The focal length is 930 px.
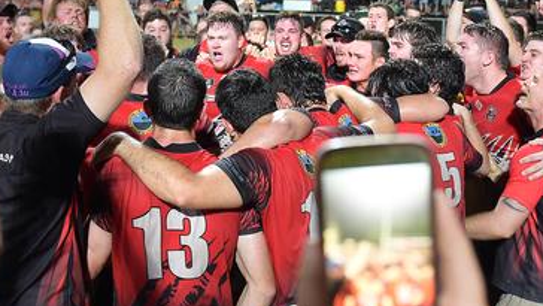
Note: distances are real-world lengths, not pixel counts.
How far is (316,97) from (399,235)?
174 inches

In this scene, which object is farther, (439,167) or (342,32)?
(342,32)

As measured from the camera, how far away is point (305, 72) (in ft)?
17.7

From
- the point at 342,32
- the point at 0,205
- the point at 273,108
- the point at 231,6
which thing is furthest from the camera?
the point at 231,6

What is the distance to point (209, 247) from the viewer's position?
4.03 metres

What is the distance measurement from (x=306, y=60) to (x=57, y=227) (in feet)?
7.23

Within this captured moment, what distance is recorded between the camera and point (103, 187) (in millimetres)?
4106

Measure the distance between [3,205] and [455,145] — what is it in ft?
8.15

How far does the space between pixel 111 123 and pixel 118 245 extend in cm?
174

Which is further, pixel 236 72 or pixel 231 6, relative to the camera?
pixel 231 6

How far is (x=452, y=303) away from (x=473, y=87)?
6.44m

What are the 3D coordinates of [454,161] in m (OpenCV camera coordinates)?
(0.97, 0.05, 4.98)

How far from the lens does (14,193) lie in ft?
11.9

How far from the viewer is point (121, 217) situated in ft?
13.4

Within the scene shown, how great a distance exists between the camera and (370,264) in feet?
3.42

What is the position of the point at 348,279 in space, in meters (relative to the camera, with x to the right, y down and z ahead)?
(0.09, 0.14, 1.05)

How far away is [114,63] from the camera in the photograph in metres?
3.52

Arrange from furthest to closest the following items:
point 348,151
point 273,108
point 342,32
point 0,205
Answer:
point 342,32
point 273,108
point 0,205
point 348,151

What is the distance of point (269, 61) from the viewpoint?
330 inches

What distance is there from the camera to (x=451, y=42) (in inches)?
356

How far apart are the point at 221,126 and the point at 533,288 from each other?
205cm

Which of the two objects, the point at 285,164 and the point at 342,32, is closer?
the point at 285,164

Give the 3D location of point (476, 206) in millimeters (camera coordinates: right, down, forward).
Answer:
(1400, 366, 6413)
